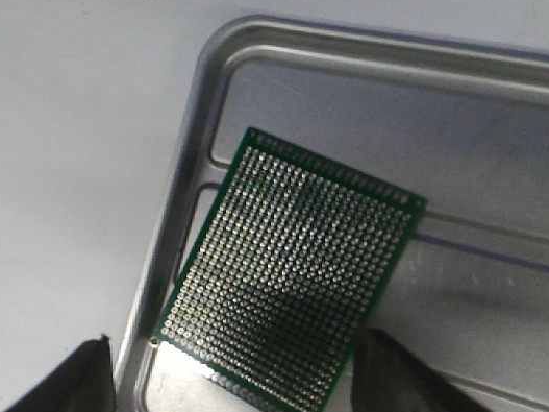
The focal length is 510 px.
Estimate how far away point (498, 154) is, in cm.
15.2
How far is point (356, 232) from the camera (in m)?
0.156
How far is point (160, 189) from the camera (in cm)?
18.3
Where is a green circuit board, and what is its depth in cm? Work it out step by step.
Position in the image: (299, 246)
Edges: (226, 388), (339, 162)
Size in the image = sqrt((339 - 226)^2 + (388 - 162)^2) = 253 px
Actual size ≈ 8.0 cm
Distance = focal length * actual size / size in the image = 510 * 8.0 / 253 = 16.1 cm
